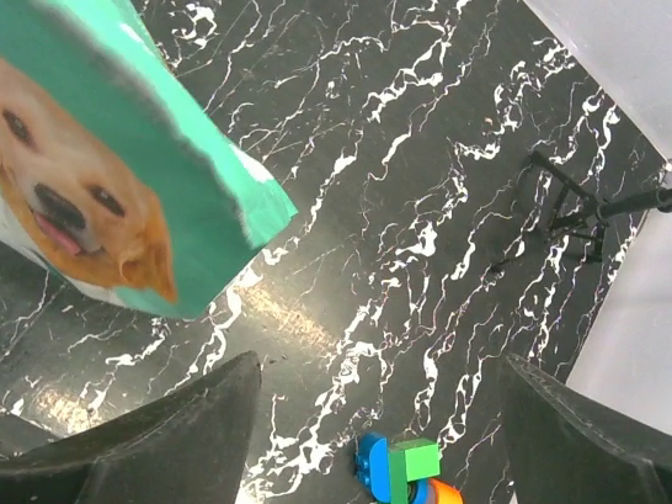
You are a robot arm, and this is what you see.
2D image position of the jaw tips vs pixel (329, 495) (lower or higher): higher
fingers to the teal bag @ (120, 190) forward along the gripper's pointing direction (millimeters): 51
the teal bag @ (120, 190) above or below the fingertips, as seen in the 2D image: above
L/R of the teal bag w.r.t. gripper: left
